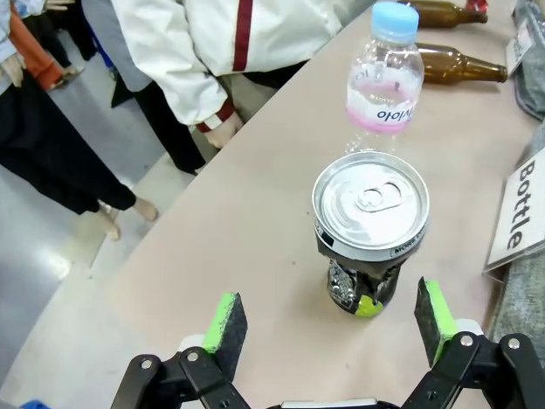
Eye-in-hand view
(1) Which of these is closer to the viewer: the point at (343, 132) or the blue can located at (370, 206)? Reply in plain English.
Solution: In this photo, of the point at (343, 132) and the blue can located at (370, 206), the one closer to the camera is the blue can located at (370, 206).
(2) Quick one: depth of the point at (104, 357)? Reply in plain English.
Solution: From the lens, the point at (104, 357) is about 108.0 cm away.
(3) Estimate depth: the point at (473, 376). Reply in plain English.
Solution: The point at (473, 376) lies at roughly 8.1 cm from the camera.
